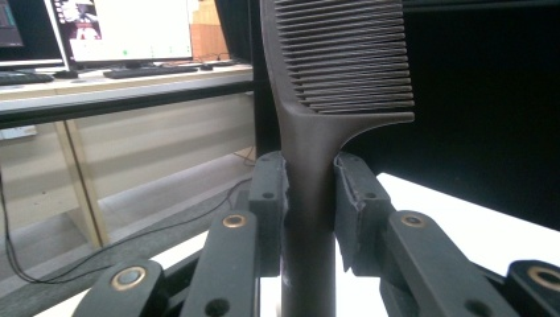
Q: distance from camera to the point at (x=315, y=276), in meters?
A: 0.097 meters or so.
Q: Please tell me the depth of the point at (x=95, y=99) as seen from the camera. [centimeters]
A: Somewhere near 81.6 centimeters.
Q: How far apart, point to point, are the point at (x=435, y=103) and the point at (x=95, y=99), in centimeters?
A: Looks like 89.2 centimeters.
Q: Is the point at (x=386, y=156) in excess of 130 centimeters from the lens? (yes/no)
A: no
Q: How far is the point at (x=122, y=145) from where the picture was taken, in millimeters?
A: It's roughly 1241 millimeters from the lens.
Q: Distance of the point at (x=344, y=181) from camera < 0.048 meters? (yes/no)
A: no
